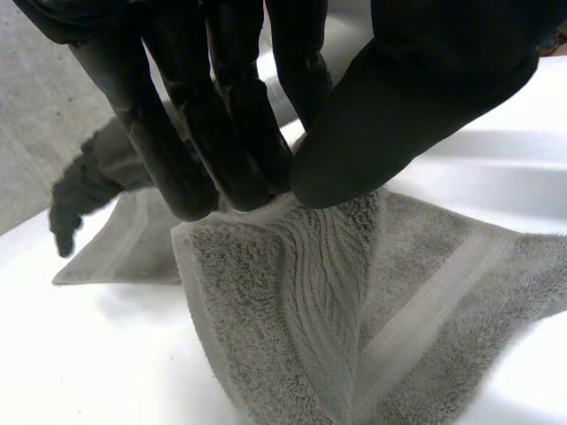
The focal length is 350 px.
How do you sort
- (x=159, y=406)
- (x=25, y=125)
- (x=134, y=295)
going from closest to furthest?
(x=159, y=406) → (x=134, y=295) → (x=25, y=125)

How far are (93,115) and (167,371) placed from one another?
2.156 ft

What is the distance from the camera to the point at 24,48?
2.132ft

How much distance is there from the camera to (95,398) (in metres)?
0.30

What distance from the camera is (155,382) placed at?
0.972 feet

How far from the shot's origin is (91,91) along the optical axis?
0.74 metres

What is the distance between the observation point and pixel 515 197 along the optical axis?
1.214ft

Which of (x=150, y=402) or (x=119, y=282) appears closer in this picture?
(x=150, y=402)

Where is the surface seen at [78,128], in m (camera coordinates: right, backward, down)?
(-0.442, -0.741, -0.186)

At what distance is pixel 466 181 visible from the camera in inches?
15.72

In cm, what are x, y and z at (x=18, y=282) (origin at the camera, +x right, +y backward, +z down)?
(-39.2, -50.7, 9.9)

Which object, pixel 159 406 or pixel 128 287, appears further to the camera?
pixel 128 287

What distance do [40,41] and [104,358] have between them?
2.133 feet

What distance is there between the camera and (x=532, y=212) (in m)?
0.35

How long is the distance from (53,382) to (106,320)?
71 millimetres

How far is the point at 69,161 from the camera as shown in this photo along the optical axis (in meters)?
0.74

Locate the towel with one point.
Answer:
[354,293]

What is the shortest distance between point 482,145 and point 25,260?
0.71 metres
